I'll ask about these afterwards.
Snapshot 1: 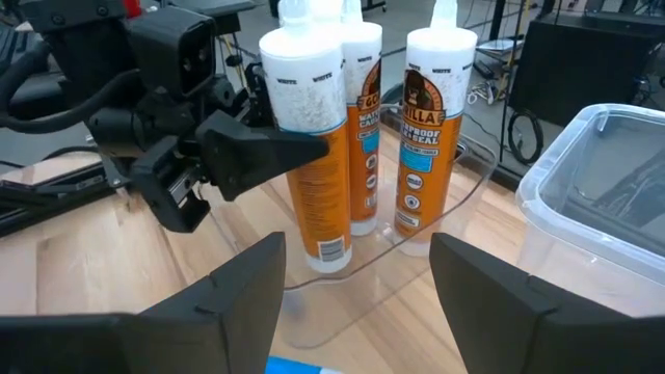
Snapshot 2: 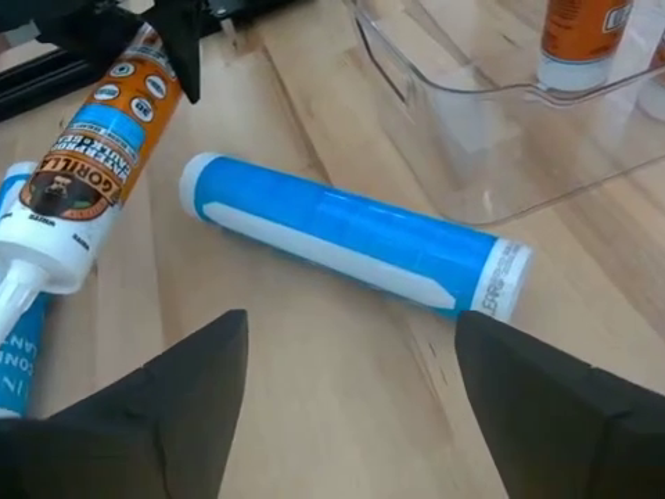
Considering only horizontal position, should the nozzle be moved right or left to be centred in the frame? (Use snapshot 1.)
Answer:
Left
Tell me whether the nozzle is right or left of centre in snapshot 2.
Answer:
Left
